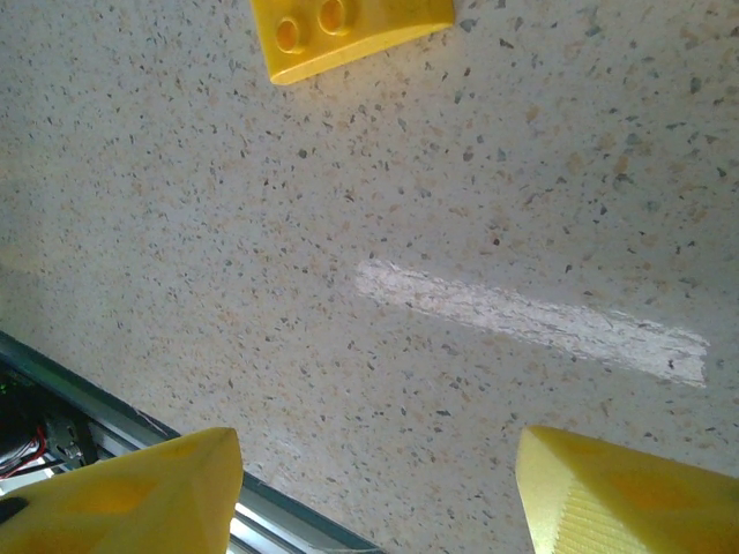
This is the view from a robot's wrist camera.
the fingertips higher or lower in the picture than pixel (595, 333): lower
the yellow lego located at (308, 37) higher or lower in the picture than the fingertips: higher
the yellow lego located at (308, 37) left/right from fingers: 1.9 centimetres to the left
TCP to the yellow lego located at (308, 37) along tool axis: 7.4 centimetres
